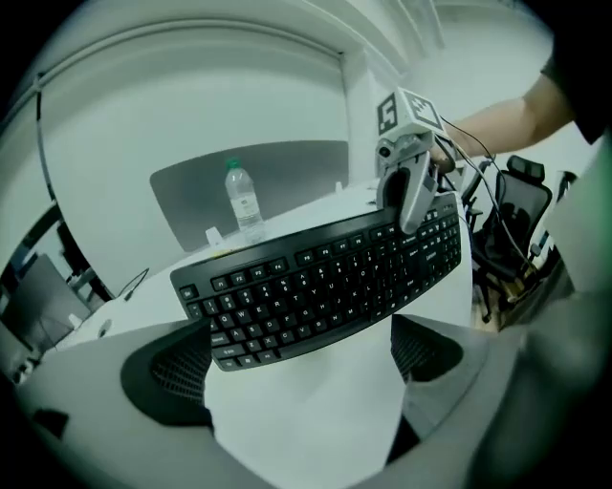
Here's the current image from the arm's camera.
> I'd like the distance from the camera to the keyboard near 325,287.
Around 5.3 in.
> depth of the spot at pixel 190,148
Around 16.7 in.
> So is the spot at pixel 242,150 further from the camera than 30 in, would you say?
No.
